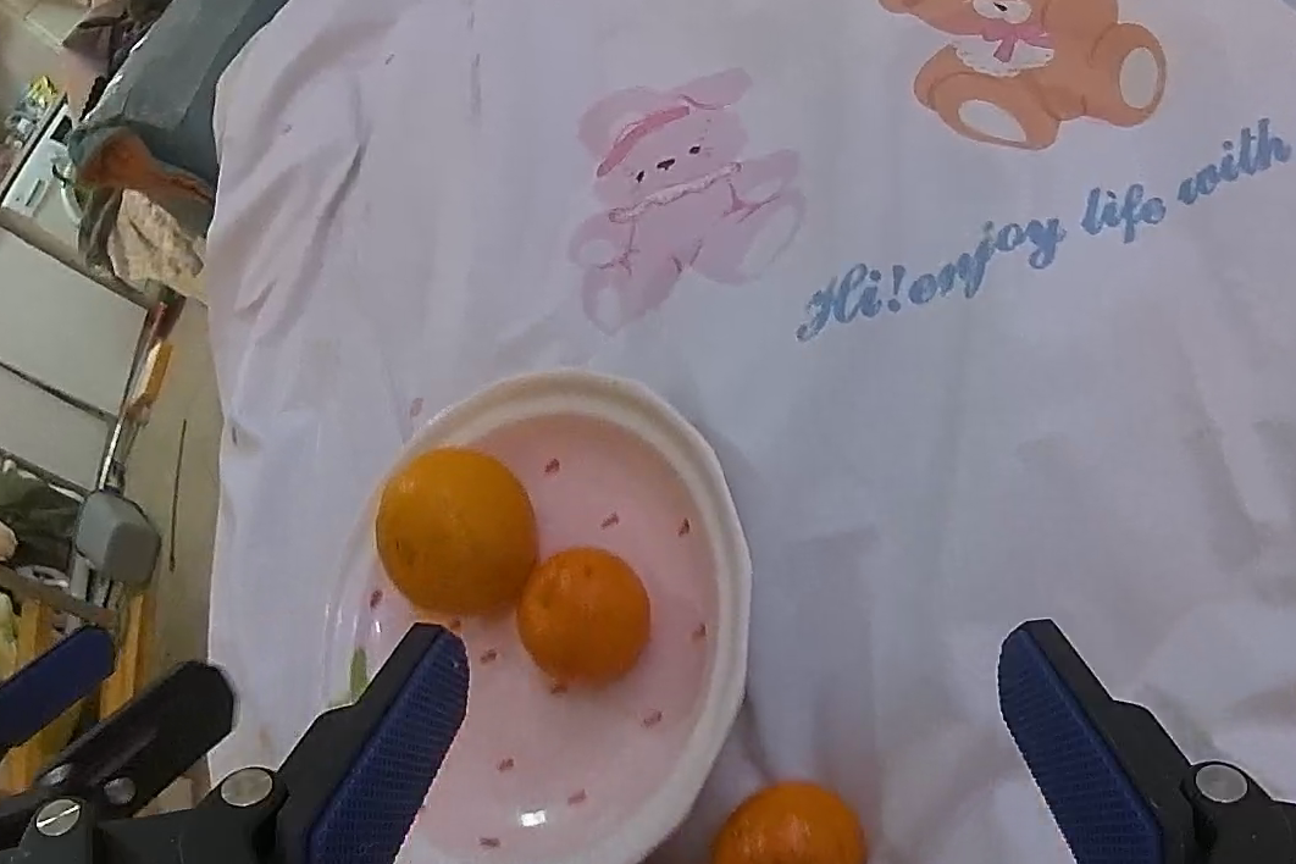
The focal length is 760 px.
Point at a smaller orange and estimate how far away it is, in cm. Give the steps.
Position in the image: (582, 605)
Edge pixels: (583, 547), (583, 684)
Span in pixels = 684 - 547 = 137 px
Real span ≈ 4.4 cm
Distance from the camera = focal length × real span / span in pixels = 760 × 4.4 / 137 = 24.4 cm
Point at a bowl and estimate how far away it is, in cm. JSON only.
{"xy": [555, 787], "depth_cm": 23.4}
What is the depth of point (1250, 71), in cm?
20.6
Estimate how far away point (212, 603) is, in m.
0.340
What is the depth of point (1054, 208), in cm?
22.9
